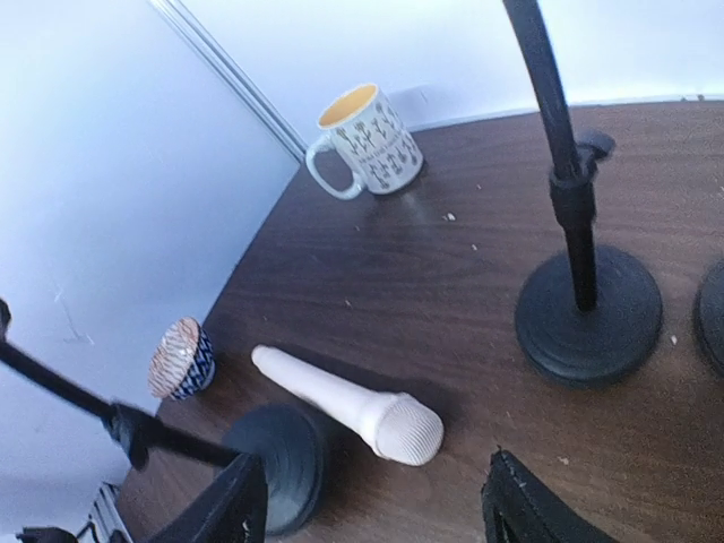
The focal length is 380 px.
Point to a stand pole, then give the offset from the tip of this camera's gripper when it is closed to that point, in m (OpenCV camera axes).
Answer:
(541, 79), offset (0.062, -0.124, 0.027)

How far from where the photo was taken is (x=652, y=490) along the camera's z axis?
161 millimetres

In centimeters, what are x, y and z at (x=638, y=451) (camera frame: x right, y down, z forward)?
(17.1, 11.5, 18.1)

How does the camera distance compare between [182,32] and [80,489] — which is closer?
[80,489]

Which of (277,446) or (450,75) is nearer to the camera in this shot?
(277,446)

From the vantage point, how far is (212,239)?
24.94 inches

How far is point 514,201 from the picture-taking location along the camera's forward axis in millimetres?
360

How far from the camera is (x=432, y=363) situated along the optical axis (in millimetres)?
309

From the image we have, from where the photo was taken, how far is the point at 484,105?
19.05 inches

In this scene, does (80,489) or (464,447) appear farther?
(80,489)

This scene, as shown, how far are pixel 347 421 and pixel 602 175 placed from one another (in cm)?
31.9

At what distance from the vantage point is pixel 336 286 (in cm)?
43.3

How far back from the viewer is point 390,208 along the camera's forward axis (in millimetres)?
464

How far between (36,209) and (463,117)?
638 millimetres

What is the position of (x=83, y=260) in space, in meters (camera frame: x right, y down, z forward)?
(-0.426, -0.013, 0.467)

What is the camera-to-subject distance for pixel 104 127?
1.544 feet

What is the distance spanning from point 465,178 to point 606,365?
0.271 metres

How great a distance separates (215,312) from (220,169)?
0.851ft
